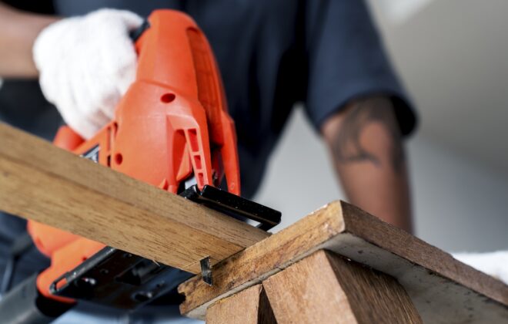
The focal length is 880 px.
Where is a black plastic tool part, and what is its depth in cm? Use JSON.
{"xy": [145, 273], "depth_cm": 60.5}
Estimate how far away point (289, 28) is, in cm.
90.9
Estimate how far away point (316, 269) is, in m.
0.519
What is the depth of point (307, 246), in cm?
51.9
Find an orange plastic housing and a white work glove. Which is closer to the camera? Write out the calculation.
Orange plastic housing: pixel (155, 130), depth: about 59.0 cm
White work glove: pixel (87, 66), depth: about 65.6 cm
Depths: 59.0 < 65.6
Answer: orange plastic housing
